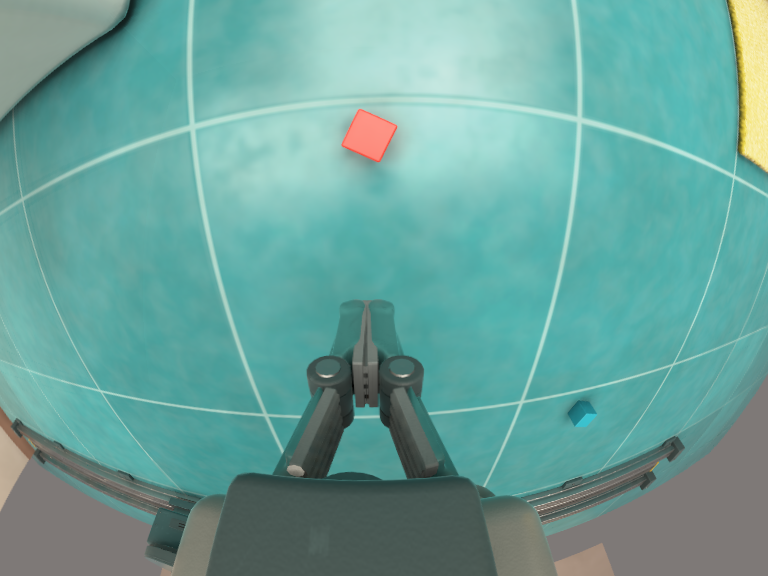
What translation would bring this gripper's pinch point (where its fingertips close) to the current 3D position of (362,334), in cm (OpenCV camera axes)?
(-0.1, -0.4, -1.7)

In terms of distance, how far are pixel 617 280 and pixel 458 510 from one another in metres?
0.437

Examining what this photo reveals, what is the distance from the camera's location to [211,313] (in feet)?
1.100

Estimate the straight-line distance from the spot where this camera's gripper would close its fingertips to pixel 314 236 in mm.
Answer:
190

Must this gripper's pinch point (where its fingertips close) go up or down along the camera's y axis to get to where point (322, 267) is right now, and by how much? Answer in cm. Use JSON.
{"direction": "up", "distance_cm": 4.4}

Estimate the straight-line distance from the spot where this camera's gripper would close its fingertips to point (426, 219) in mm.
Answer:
190

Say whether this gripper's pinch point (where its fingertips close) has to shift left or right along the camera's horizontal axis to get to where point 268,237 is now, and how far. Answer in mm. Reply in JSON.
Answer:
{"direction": "left", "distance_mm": 111}

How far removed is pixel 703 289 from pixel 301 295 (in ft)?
2.261

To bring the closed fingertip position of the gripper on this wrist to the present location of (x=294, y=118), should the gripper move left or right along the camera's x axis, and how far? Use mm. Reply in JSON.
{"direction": "left", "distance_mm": 75}

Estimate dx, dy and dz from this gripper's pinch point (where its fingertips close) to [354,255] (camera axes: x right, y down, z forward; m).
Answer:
(-0.022, -0.055, 0.175)

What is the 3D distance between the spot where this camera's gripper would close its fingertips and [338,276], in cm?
19.2

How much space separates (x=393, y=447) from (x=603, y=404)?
0.411 metres

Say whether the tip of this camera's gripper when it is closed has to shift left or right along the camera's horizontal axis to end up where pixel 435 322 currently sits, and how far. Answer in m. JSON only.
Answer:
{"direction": "right", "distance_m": 0.067}

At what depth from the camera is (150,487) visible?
0.596m

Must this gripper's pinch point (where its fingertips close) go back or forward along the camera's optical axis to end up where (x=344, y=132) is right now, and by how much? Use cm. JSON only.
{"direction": "forward", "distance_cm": 11.9}

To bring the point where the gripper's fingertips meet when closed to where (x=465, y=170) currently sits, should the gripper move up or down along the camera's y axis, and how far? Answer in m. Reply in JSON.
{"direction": "up", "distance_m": 0.135}

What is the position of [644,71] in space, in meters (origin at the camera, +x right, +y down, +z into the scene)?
(0.312, -0.260, 0.206)

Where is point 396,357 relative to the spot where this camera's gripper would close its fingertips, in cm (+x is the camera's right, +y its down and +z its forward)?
(1.2, 0.1, -3.1)

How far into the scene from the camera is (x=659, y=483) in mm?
922

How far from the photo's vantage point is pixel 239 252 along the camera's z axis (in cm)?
30.2
